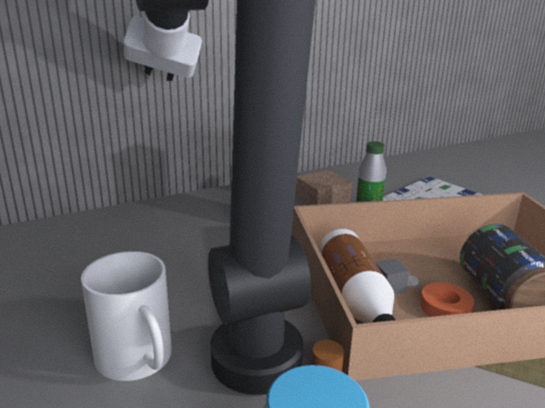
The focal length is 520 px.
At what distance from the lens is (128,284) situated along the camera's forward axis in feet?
2.062

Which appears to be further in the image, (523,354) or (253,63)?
(523,354)

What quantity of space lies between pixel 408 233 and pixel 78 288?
52.5 centimetres

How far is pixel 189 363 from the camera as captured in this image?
0.609 m

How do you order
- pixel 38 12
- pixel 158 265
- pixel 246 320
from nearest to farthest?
pixel 246 320
pixel 158 265
pixel 38 12

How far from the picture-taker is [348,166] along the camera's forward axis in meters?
1.186

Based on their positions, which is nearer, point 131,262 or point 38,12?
point 131,262

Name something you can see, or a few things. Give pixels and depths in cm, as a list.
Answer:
- jar [509, 269]: 66.2 cm
- bottle [371, 174]: 87.9 cm

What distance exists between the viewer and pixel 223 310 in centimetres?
54.1

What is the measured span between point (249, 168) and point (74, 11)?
1.868ft

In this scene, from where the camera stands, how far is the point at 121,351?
1.849 feet

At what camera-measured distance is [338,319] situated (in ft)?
1.994

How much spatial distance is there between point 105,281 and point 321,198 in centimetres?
47.5

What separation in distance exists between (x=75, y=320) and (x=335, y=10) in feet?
2.544

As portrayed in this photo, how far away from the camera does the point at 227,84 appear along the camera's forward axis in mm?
1022

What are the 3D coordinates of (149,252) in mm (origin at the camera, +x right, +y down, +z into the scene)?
(-196, 77, 831)

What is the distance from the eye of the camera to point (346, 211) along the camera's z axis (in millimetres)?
837

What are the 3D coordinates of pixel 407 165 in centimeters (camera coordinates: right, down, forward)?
(30.9, -8.8, 119.9)
